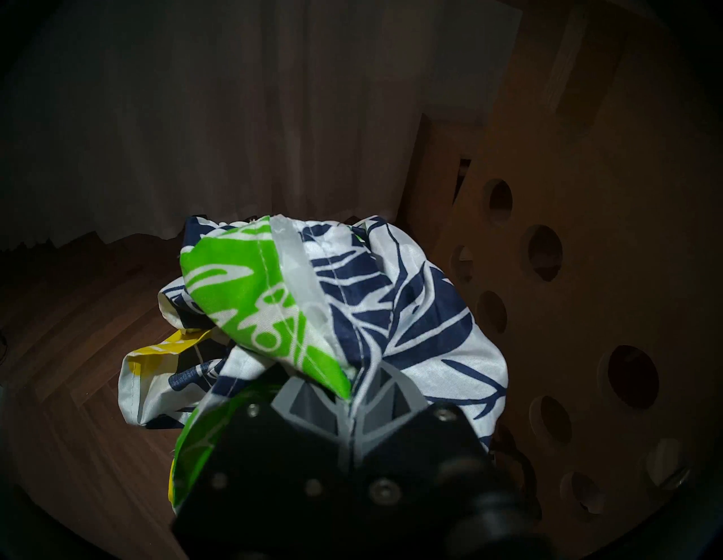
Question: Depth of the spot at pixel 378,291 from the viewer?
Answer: Roughly 12.0 centimetres.

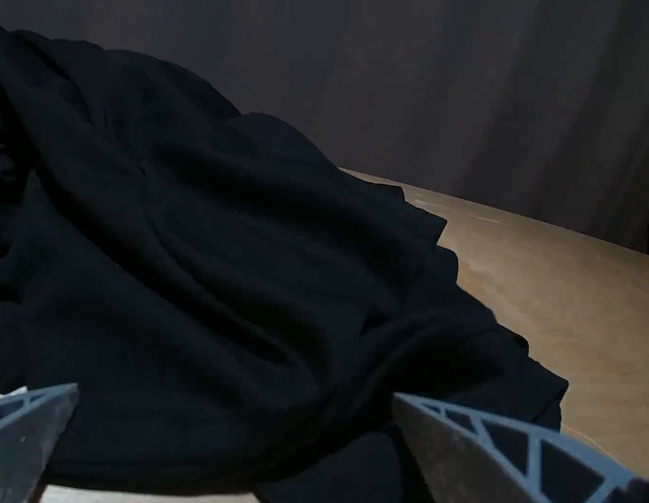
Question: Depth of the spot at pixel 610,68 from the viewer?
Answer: Roughly 103.9 centimetres.

